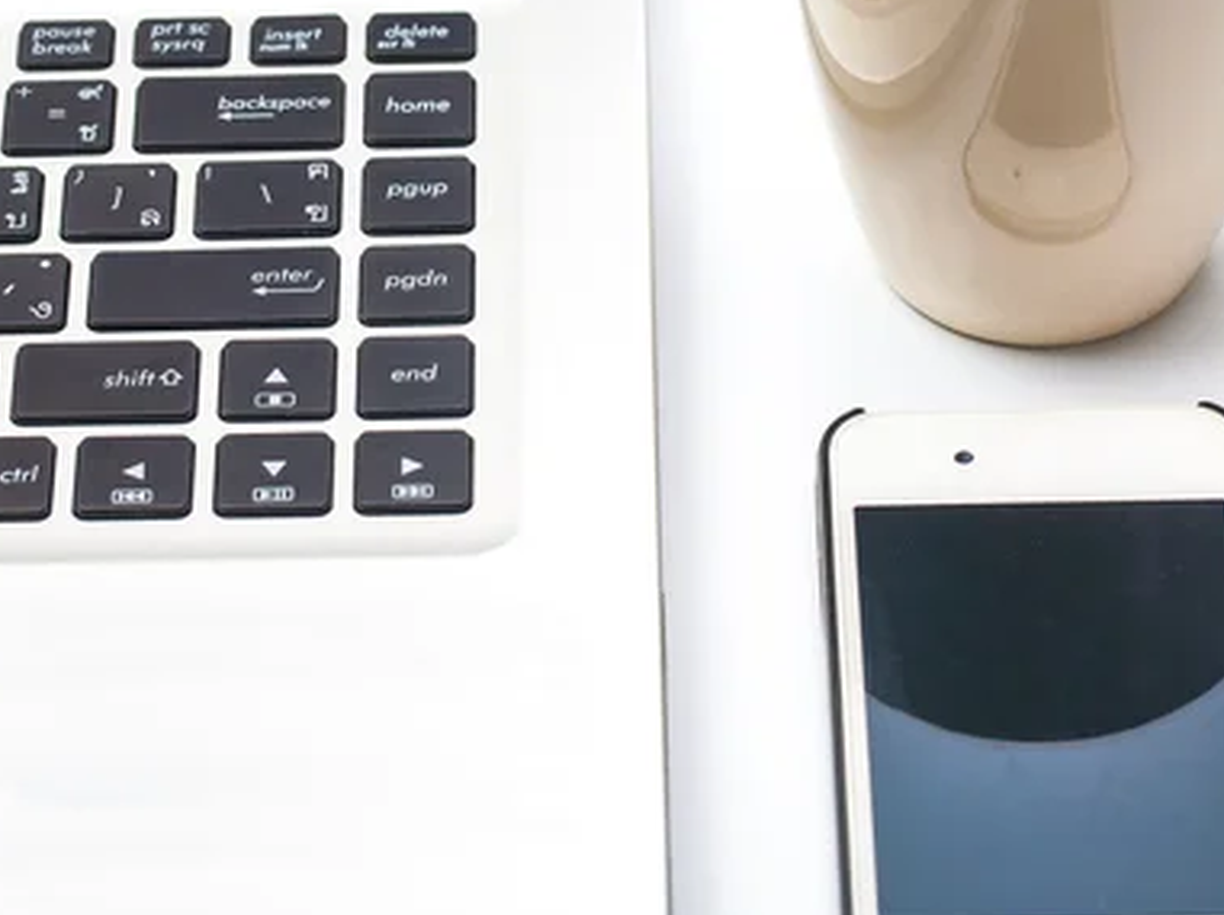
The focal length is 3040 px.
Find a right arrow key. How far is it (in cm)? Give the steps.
Location: (412, 473)
Endpoints: (354, 476), (470, 470)
Apparent span = sqrt((470 - 354)**2 + (476 - 470)**2) = 116 px
Actual span ~ 1.5 cm
Depth = focal length * actual span / apparent span = 3040 * 1.5 / 116 = 39.3 cm
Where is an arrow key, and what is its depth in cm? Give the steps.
Location: (133, 476)
Endpoints: (78, 483), (194, 470)
Apparent span = sqrt((194 - 78)**2 + (483 - 470)**2) = 117 px
Actual span ~ 1.5 cm
Depth = focal length * actual span / apparent span = 3040 * 1.5 / 117 = 39.0 cm
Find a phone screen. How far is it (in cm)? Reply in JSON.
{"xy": [1058, 714], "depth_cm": 39.9}
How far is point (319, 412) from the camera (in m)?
0.397
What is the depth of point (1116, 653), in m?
0.403
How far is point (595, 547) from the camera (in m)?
0.395
